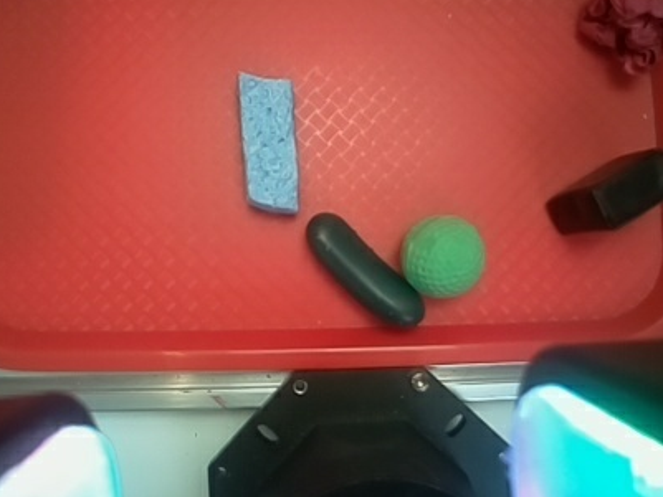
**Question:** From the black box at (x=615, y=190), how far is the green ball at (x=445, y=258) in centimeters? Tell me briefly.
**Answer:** approx 8.7 cm

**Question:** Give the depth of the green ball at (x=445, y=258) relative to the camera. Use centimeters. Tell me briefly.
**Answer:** 26.0 cm, roughly.

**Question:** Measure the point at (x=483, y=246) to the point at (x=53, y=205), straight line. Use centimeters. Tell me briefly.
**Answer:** Straight line: 22.5 cm.

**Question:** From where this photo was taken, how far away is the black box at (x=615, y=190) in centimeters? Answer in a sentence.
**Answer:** Its depth is about 25.6 cm.

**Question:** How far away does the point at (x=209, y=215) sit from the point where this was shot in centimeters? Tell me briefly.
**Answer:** Roughly 28.9 cm.

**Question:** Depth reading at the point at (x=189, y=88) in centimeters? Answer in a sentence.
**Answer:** Its depth is about 29.1 cm.

